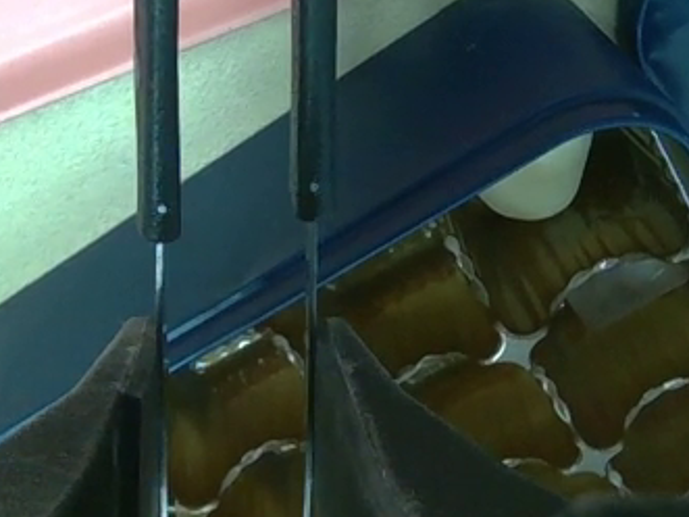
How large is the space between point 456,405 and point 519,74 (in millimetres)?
87

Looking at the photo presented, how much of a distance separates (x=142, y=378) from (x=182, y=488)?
113 mm

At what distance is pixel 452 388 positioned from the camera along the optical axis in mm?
220

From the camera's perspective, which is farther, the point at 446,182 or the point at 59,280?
the point at 59,280

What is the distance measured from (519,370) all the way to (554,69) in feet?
0.25

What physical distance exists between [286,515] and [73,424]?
0.15 meters

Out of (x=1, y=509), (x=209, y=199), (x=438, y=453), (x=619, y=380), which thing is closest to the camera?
(x=1, y=509)

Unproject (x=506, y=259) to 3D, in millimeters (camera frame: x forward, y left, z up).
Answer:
(206, -35, 0)

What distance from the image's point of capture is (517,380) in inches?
8.54

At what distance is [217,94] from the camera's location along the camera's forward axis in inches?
8.13

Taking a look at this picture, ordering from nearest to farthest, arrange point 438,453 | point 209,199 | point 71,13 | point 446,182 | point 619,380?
1. point 438,453
2. point 446,182
3. point 71,13
4. point 209,199
5. point 619,380

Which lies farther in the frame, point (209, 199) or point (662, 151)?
point (209, 199)

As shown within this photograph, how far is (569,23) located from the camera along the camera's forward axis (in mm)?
186

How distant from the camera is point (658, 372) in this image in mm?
226

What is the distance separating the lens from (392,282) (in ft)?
0.71

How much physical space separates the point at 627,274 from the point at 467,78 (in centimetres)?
6.5

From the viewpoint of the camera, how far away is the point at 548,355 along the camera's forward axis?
21.8cm

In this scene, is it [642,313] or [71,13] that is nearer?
[71,13]

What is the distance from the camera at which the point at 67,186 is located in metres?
0.21

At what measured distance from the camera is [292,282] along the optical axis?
171mm

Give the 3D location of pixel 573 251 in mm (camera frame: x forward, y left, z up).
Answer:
(205, -50, 2)

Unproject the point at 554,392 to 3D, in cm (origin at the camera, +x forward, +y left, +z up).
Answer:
(21.5, -4.8, -3.1)

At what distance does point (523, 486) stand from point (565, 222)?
13.7cm
